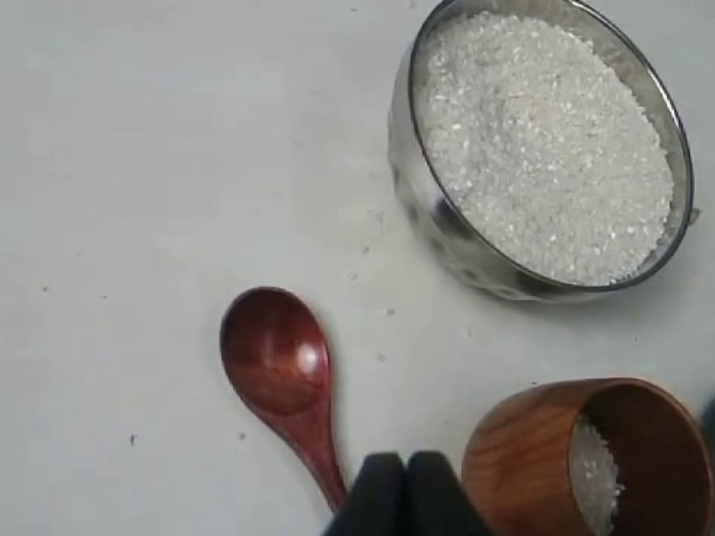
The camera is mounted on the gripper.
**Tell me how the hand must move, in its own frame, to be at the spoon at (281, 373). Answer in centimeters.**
Left 4.6 centimeters, down 4.5 centimeters, forward 15.0 centimeters.

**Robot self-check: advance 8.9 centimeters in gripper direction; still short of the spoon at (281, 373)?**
Yes.

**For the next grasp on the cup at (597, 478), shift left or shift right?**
Right.

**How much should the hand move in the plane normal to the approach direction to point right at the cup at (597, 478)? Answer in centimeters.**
Right 8.1 centimeters, down 9.5 centimeters.

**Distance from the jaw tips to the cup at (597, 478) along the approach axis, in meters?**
Approximately 0.155 meters.

